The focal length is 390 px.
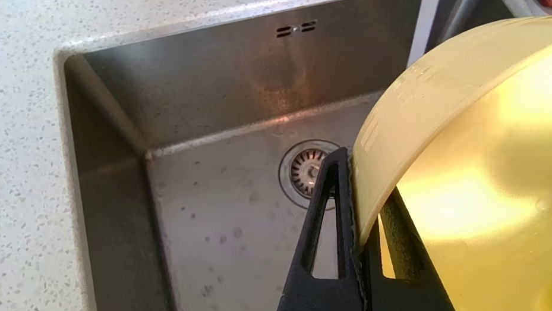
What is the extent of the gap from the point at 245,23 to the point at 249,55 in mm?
48

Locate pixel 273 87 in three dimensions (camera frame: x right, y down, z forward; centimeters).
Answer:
(-0.1, -9.3, 54.0)

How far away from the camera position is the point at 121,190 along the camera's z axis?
44.5 cm

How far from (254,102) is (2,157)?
298 millimetres

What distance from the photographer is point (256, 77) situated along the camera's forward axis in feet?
1.68

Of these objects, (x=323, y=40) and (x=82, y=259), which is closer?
(x=82, y=259)

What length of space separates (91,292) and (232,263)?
226 millimetres

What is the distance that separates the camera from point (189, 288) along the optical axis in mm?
497

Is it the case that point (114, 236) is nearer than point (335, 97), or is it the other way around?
point (114, 236)

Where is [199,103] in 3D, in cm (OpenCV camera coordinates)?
(-9.6, -6.7, 52.2)

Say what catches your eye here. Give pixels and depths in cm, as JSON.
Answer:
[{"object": "sink", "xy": [216, 246], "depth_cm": 52.1}]

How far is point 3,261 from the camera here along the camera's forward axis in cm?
31.1

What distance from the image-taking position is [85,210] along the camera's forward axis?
13.43 inches

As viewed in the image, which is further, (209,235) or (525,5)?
(209,235)

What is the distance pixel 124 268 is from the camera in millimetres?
379

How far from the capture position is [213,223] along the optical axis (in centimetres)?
53.5

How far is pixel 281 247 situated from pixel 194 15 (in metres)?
0.30

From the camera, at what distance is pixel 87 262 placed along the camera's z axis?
31.5 centimetres
